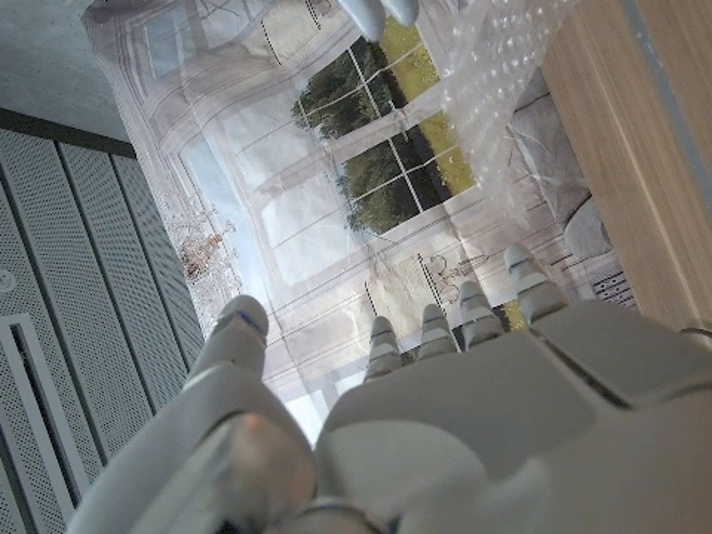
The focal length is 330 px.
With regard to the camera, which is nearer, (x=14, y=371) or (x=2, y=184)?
(x=14, y=371)

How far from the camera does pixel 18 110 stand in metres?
1.342

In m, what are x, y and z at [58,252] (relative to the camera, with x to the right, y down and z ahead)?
(-1.028, -0.043, 1.262)

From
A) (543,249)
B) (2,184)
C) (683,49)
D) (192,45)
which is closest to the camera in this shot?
(683,49)

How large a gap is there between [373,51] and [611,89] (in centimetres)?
41.7

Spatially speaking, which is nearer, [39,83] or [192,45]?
[192,45]

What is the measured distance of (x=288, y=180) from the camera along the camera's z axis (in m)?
0.629

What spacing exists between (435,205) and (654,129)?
29.9 centimetres

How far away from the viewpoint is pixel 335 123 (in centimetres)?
62.6

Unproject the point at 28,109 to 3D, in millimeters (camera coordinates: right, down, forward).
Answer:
(-1191, -531, 1354)

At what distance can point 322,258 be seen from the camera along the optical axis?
23.79 inches

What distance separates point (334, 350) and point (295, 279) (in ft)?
0.462

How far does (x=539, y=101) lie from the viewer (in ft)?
1.695

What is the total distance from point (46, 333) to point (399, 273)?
1.210 m

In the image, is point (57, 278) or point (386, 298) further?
point (57, 278)

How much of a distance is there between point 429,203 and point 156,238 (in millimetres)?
1492

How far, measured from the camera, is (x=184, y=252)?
2.648 ft

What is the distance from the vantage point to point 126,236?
150.0 cm

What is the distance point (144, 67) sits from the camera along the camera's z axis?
80.1 centimetres

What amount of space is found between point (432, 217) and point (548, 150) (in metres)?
0.209

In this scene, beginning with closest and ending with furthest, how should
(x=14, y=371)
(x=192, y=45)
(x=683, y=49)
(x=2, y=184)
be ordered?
(x=683, y=49) → (x=192, y=45) → (x=14, y=371) → (x=2, y=184)

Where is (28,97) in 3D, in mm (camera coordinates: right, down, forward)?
(-1151, -552, 1309)

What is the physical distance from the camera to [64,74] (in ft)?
4.184
